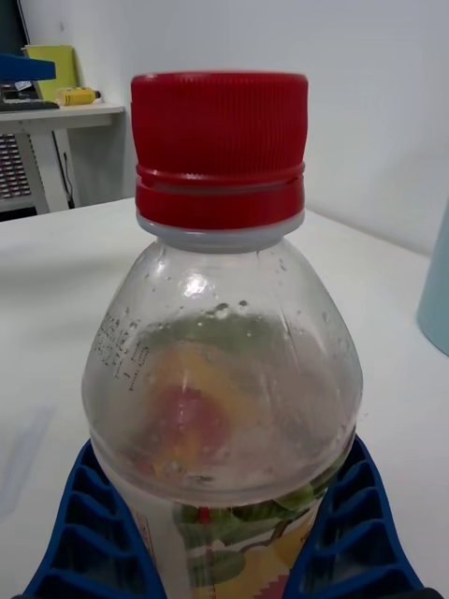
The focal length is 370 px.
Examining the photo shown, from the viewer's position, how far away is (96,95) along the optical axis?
152.6cm

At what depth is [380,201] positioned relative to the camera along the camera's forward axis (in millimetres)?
534

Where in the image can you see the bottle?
[225, 365]

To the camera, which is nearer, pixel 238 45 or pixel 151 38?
pixel 238 45

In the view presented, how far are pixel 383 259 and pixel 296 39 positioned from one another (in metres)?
0.385

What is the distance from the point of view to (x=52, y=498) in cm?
21.5

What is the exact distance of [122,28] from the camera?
1.148 m

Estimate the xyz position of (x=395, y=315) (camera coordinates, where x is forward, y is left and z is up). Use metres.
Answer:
(0.367, -0.175, -0.014)

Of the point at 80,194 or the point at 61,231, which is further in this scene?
the point at 80,194

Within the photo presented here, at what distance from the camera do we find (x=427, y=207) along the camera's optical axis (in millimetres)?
475

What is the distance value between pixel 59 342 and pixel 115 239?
24.9 centimetres

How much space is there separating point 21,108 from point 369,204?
4.080ft

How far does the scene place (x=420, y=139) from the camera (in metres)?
0.457

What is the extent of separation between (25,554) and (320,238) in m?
0.485

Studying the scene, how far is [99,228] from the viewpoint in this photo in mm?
596

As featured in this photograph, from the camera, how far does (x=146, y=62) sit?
1.065 meters

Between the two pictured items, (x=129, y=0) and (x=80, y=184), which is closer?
(x=129, y=0)

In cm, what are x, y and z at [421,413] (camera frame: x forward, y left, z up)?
(26.2, -14.4, -8.0)
